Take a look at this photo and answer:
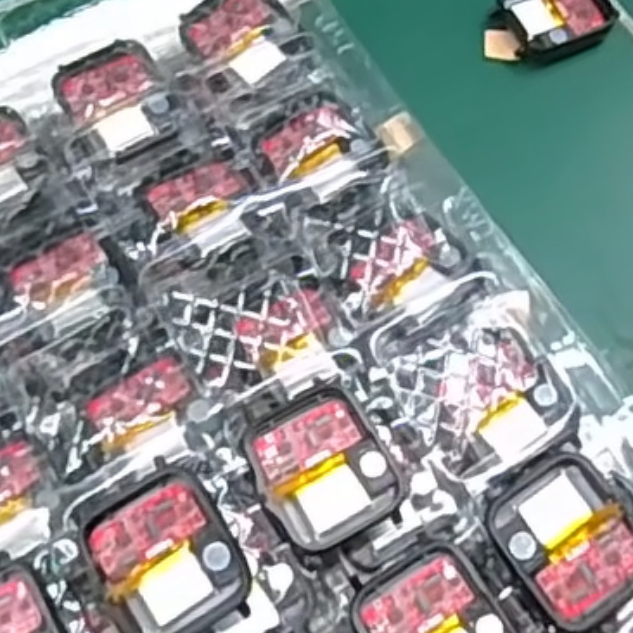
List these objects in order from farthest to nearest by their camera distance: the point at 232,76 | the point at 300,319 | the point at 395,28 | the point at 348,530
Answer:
the point at 395,28
the point at 232,76
the point at 300,319
the point at 348,530

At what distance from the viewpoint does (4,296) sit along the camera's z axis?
1.051 ft

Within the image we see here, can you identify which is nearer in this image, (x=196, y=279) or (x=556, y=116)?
(x=196, y=279)

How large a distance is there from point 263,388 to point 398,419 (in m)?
0.04

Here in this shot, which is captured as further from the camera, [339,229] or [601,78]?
[601,78]

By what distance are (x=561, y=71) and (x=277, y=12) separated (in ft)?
0.40

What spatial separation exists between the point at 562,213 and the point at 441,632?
6.90 inches

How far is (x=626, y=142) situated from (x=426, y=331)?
0.14 m

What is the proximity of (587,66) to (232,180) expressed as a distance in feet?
0.53

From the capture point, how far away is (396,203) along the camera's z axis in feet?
1.06

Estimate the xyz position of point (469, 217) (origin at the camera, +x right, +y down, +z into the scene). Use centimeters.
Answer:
(4.9, -3.2, 31.6)

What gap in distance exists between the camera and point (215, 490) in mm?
294

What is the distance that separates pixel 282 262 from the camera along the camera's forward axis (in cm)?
32.1

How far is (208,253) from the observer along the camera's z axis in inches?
12.92

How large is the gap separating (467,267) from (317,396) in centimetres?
6.7

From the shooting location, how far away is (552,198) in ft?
1.26

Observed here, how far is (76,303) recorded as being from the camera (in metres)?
0.32

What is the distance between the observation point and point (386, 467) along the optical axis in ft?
0.95

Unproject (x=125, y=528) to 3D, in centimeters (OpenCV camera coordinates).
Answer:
(-5.2, 5.8, 28.2)

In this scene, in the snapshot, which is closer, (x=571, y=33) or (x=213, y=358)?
(x=213, y=358)

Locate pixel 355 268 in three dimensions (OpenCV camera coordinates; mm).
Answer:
(13, -15, 319)

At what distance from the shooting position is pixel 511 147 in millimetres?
394

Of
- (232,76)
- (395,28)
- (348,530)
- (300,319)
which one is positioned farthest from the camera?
(395,28)
